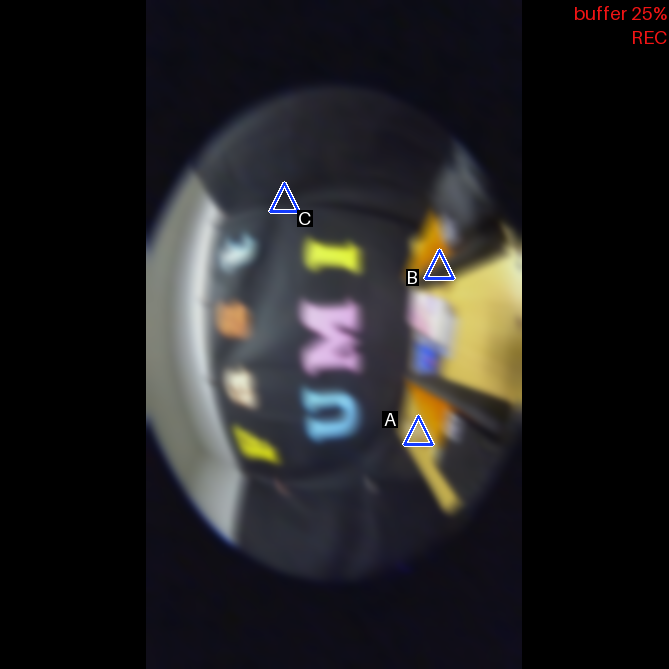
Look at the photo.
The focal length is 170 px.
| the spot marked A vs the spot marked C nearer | the spot marked A |
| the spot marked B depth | 8.5 cm |
